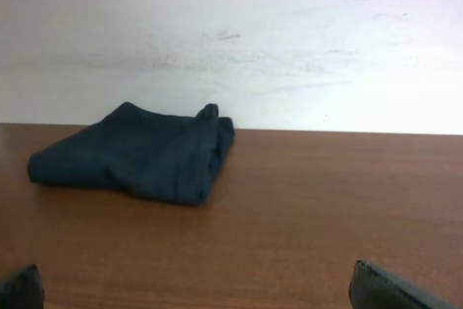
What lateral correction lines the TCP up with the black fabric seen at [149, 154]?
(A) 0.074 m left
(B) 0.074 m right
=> (A)
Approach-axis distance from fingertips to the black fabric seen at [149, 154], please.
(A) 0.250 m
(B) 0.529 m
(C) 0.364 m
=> (C)
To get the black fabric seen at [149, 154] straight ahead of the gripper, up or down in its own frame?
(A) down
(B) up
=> (A)
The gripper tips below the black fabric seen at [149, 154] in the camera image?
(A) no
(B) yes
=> (B)
